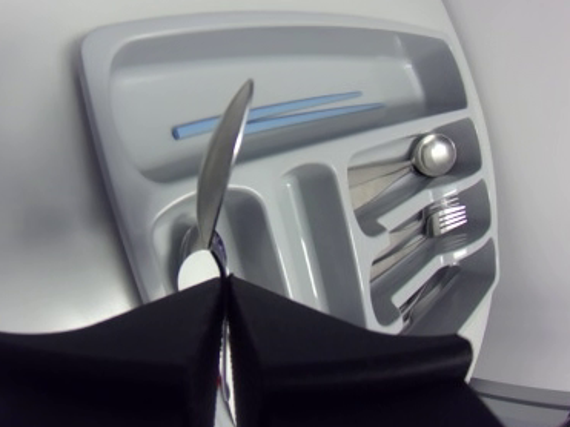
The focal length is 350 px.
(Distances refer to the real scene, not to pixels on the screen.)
Prompt: Report the point-to-point distance between point (487,375) and point (311,56).
Response: around 825 mm

Prompt: At what distance from the camera does point (128,183) appear?
Response: around 139 mm

Prompt: Please report the distance between the lens and point (487,375).
Response: around 679 mm

Prompt: What's the straight distance from point (383,103) over to point (229,94)?
Response: around 168 mm

Prompt: How far apart, point to point, are point (358,214) and point (56,129)?
Response: around 215 mm

Prompt: Taking 200 mm as the threshold, is point (56,129) beyond it from the camera? (Y/N)
Response: N

Prompt: For my depth test, please say which of point (229,94) and point (358,214) is the farther object.
Response: point (358,214)

